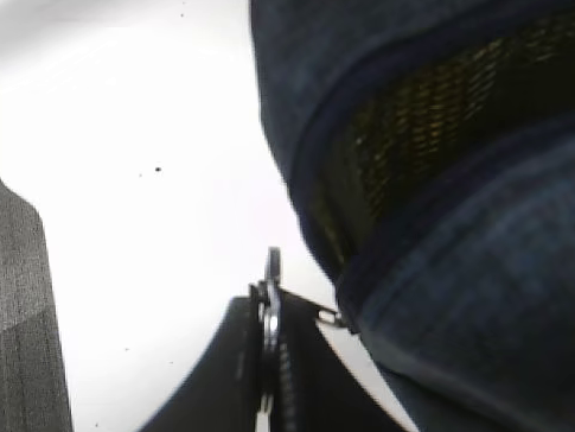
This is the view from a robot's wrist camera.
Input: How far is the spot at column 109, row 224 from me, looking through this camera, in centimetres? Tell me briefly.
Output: Maybe 31.3 cm.
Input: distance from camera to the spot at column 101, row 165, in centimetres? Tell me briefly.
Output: It's about 33.8 cm away.
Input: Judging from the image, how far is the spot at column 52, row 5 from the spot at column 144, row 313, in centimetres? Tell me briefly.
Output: 28.7 cm or so.
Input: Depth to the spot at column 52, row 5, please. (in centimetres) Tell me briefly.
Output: The spot at column 52, row 5 sits about 44.2 cm away.
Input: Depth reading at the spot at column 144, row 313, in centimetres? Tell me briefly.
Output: About 27.8 cm.
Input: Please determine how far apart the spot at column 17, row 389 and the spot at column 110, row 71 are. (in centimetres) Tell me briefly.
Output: Looks like 106.6 cm.
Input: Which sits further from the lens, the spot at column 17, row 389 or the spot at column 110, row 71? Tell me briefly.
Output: I think the spot at column 17, row 389.
